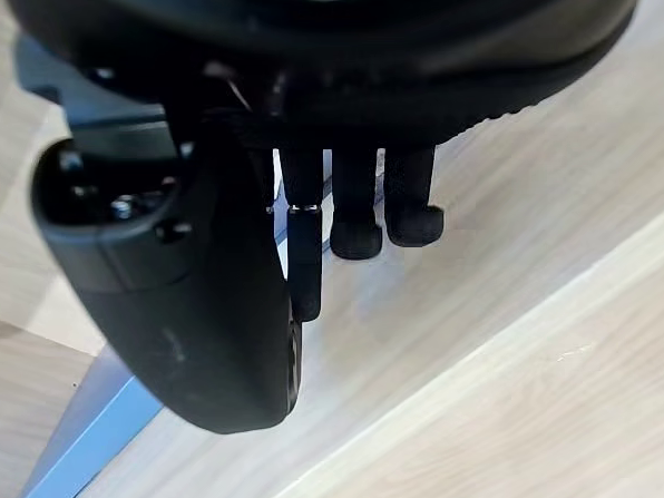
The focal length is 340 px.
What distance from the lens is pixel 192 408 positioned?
6.2 cm

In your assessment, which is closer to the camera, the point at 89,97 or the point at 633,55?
the point at 89,97

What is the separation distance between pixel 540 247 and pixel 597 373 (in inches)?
1.55

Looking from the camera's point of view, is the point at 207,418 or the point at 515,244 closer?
the point at 207,418

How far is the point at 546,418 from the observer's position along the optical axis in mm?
98

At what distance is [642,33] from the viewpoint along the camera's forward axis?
0.094 m

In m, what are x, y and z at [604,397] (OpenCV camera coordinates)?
(0.079, 0.043, 0.095)

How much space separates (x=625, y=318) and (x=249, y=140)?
0.099 meters

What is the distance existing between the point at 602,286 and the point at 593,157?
1.40 inches

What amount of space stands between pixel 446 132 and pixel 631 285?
0.058m

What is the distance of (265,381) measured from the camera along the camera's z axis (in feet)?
0.215

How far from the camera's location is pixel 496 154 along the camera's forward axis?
4.62 inches

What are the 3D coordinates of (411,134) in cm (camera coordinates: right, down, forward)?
(1.6, -2.4, 6.9)

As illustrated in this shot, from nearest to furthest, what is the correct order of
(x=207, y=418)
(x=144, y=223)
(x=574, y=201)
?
(x=144, y=223) → (x=207, y=418) → (x=574, y=201)

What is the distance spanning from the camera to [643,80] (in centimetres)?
8.7

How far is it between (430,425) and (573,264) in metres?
0.058

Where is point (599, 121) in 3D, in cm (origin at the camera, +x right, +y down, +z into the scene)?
(7.4, -3.5, 9.2)

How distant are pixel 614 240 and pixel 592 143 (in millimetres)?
33

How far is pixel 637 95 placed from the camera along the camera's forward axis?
0.284ft

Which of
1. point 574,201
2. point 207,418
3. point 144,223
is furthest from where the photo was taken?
point 574,201

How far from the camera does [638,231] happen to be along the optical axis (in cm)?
7.1

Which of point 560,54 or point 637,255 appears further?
point 637,255

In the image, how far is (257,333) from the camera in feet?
0.201
